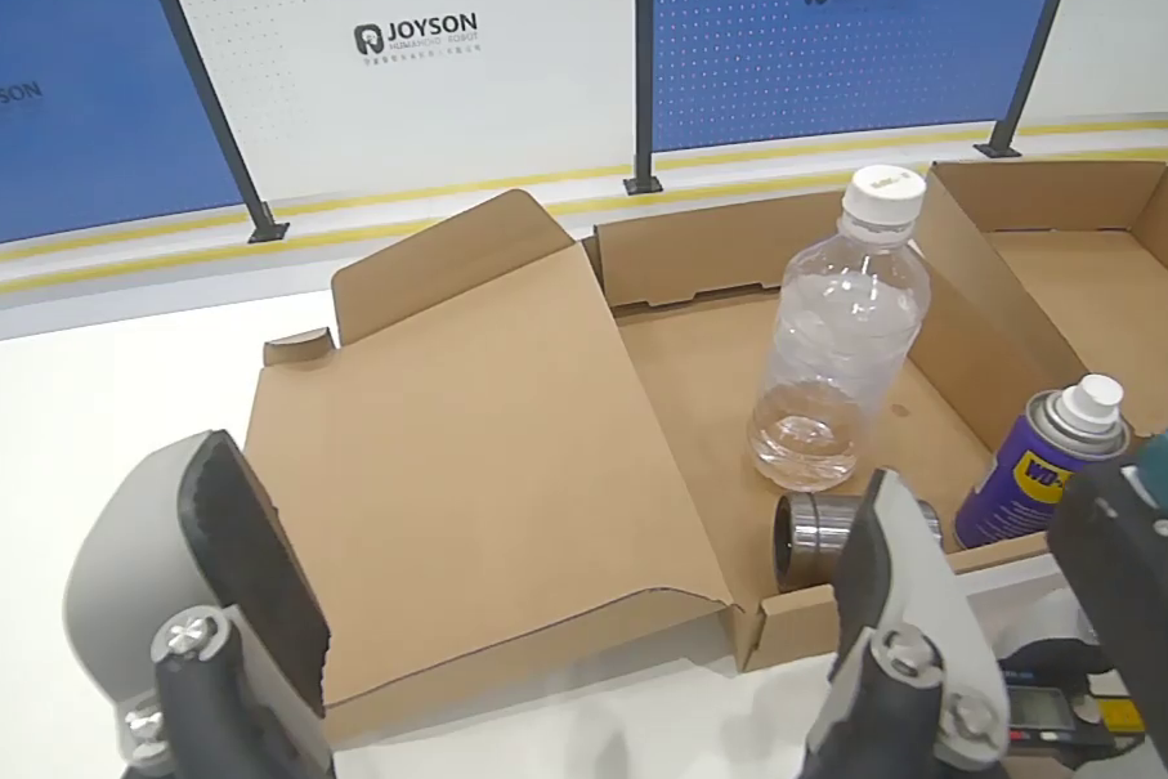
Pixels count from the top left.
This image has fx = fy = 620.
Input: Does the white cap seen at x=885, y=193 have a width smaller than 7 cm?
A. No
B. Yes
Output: B
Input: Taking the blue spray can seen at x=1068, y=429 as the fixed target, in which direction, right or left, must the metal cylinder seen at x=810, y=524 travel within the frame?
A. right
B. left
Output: A
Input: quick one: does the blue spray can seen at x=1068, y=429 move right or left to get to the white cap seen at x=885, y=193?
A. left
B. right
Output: A
